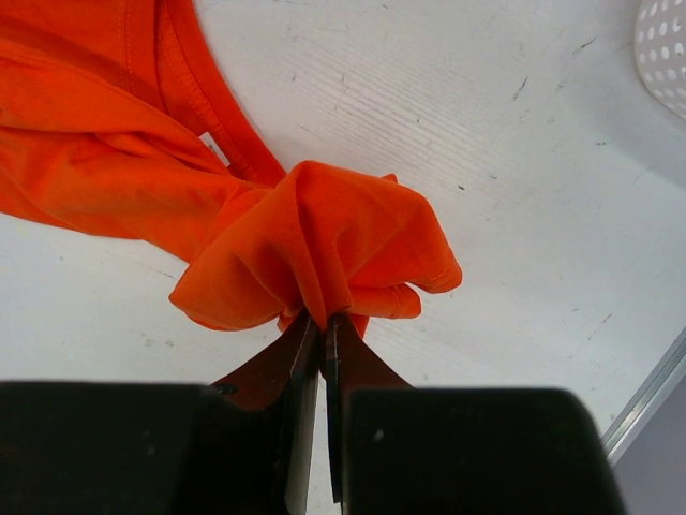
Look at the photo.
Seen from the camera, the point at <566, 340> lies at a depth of 30.2 cm.
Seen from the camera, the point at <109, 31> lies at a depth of 24.9 cm.
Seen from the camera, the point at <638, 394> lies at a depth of 31.2 cm.
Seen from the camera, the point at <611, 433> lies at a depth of 32.2 cm.
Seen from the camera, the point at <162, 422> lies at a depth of 3.2 cm.
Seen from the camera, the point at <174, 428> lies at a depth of 3.2 cm.
